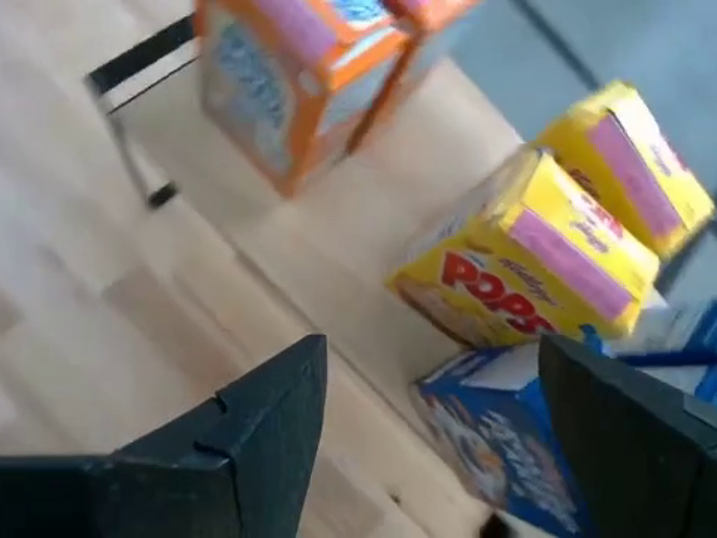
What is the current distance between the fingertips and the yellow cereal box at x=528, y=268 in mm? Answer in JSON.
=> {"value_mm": 93}
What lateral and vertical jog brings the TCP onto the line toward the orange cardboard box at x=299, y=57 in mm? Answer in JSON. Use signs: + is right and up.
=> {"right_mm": -43, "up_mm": 66}
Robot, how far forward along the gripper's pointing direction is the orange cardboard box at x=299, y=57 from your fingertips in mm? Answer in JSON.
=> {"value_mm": 87}
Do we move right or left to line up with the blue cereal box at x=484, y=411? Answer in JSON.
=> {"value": "right"}
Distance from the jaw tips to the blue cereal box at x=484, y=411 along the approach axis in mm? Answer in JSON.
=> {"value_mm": 72}
